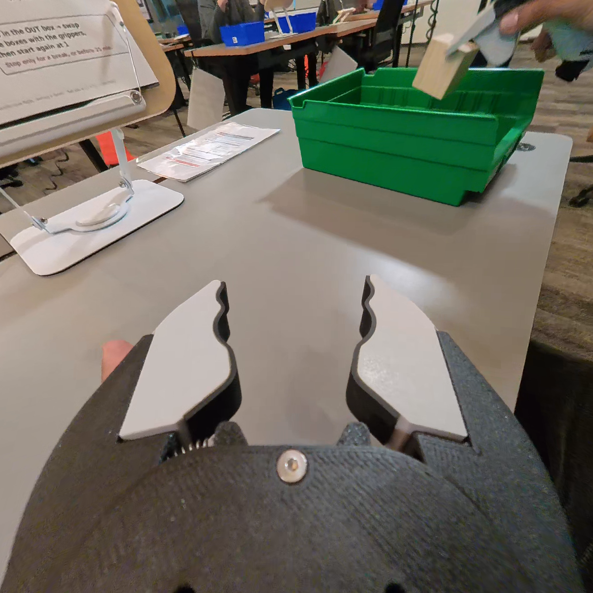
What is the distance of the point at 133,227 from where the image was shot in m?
0.37

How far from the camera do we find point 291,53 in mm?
2068

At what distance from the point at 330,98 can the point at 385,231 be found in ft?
0.99

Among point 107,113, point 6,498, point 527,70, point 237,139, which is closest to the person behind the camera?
point 6,498

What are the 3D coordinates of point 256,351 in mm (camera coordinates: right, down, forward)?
(-35, 48, 218)

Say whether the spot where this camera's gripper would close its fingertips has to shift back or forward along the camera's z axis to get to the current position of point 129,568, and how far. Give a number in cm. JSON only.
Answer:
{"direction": "back", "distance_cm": 10.6}

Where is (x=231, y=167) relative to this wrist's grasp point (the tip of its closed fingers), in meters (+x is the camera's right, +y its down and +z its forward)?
(-0.126, -0.241, 0.341)

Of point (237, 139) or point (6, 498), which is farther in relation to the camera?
point (237, 139)

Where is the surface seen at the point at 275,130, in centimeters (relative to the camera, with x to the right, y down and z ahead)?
(-4.9, -39.3, 59.0)

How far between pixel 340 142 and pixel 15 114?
14.19 inches

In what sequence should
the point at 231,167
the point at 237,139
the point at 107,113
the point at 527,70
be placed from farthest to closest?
the point at 237,139, the point at 231,167, the point at 527,70, the point at 107,113

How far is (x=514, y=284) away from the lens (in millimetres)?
237

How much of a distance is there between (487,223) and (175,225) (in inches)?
16.32

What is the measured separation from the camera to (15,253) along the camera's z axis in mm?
368

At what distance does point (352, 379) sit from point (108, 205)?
1.643ft

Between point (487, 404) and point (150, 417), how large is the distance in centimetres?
8.6

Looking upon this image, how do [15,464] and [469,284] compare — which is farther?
[469,284]

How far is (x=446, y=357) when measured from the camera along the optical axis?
0.08 meters

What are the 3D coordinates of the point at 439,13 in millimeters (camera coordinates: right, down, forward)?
(2529, -5023, 4415)

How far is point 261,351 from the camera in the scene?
0.715 ft

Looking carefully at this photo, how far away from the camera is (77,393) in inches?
8.19

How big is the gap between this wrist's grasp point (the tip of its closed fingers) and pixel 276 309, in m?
0.11

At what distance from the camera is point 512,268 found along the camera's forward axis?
25.0 centimetres

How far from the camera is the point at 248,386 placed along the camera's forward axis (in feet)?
0.65

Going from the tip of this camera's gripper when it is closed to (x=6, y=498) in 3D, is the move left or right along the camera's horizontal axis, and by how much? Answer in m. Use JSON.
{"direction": "left", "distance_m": 0.191}

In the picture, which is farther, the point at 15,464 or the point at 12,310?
the point at 12,310

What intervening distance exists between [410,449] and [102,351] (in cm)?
27.3
